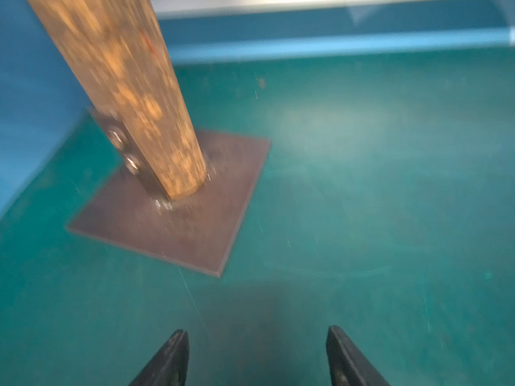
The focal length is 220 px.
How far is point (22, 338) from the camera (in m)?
0.139
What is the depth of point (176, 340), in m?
0.083
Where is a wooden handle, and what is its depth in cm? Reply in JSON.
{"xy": [104, 34], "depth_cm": 10.1}
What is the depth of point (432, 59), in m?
0.282
